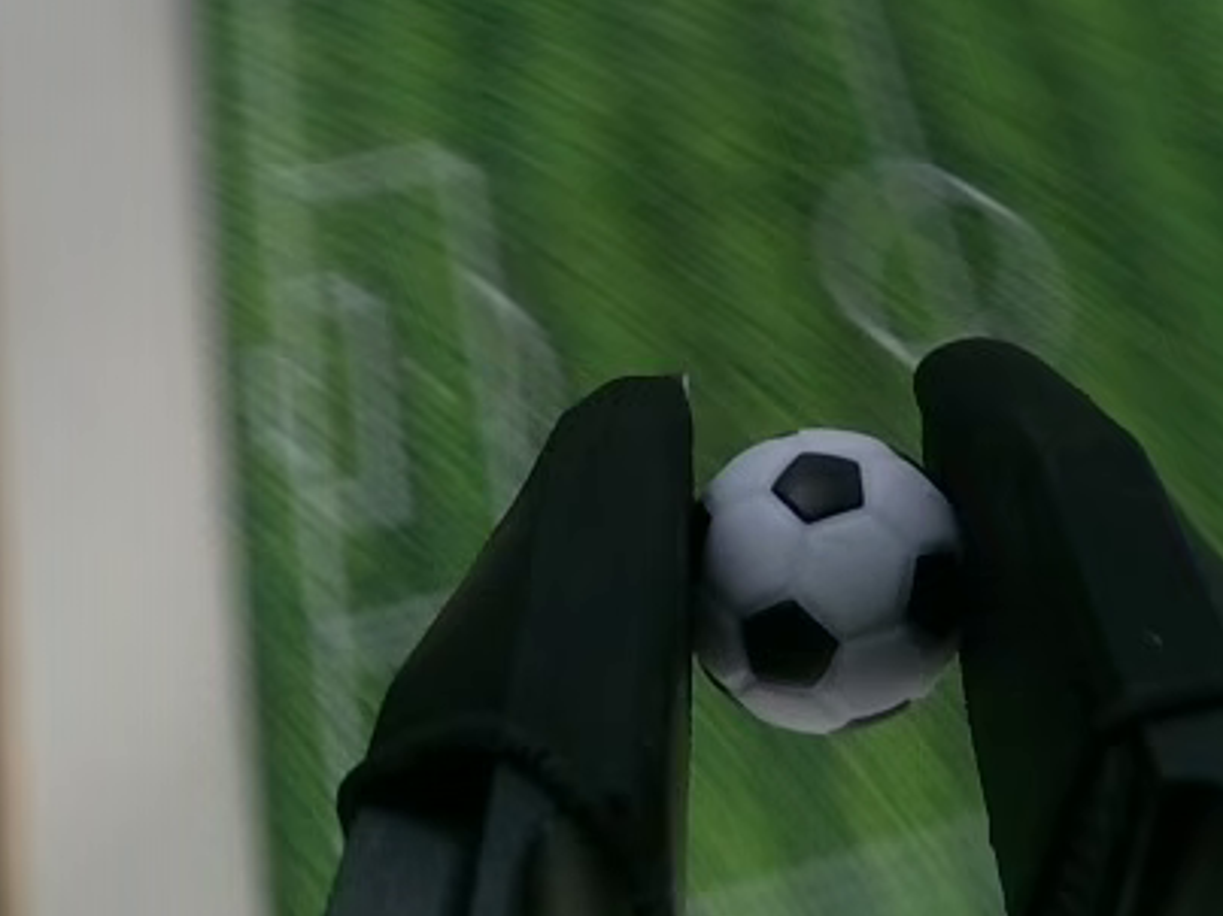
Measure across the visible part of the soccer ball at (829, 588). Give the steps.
Physical size ≈ 2.1 cm
Opposite edges: (824, 733), (836, 433)
Apparent size = √((836 - 824)² + (733 - 433)²) = 300 px
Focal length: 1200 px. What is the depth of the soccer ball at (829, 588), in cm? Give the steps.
Depth = focal length × physical size / apparent size = 1200 × 2.1 / 300 = 8.4 cm
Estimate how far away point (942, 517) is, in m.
0.08
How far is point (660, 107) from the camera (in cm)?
21.3
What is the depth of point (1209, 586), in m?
0.07
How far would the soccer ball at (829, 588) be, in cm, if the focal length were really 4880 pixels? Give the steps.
Depth = focal length × physical size / apparent size = 4880 × 2.1 / 300 = 34.2 cm
